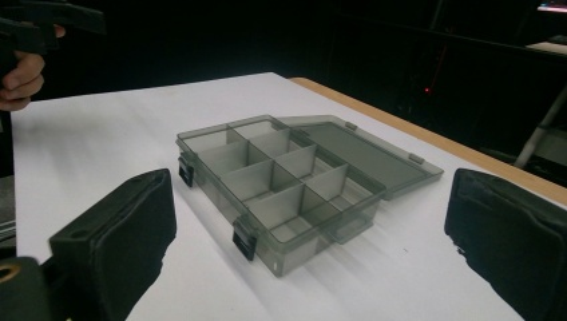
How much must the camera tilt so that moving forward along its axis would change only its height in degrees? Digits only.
59
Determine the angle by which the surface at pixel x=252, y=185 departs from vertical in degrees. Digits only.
1
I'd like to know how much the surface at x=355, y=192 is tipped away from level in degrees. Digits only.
87
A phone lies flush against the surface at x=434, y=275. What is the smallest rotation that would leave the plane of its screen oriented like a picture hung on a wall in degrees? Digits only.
90
